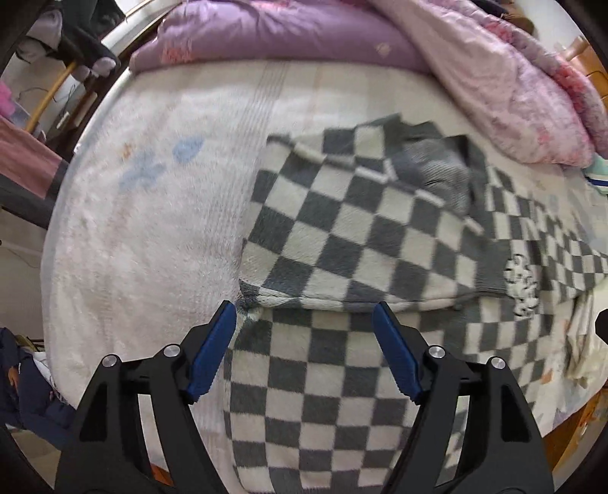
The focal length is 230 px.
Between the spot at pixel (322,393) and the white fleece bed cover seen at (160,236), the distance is thirty-two centimetres.
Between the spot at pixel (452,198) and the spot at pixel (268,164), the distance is twenty-eight centimetres.
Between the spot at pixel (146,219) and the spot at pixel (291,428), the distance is thirty-eight centimetres.
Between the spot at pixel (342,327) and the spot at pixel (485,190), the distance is thirty-three centimetres.
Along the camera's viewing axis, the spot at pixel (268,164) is thirty centimetres out.
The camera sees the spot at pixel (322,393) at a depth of twenty-five centimetres.
